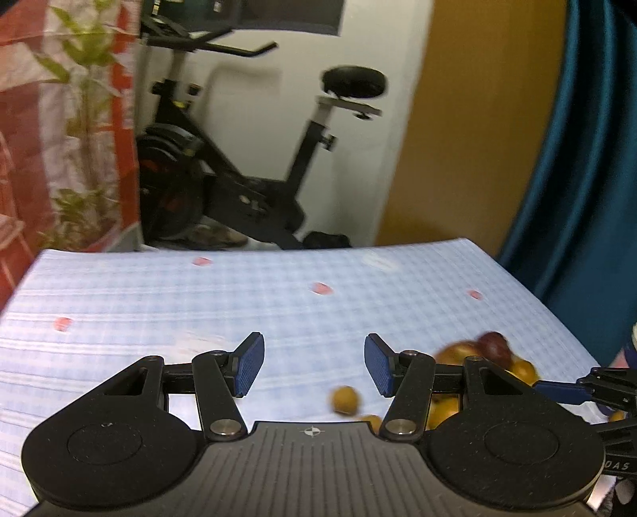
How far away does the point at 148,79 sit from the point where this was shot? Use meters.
1.056
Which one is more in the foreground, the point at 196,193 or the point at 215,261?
point at 215,261
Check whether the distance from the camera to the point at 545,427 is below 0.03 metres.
No.
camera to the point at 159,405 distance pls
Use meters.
0.067
